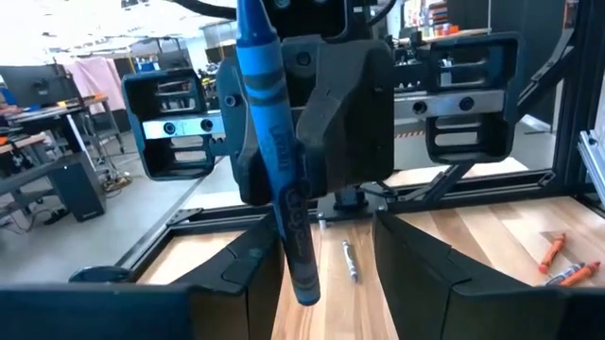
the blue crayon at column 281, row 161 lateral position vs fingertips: left: 1.6 cm
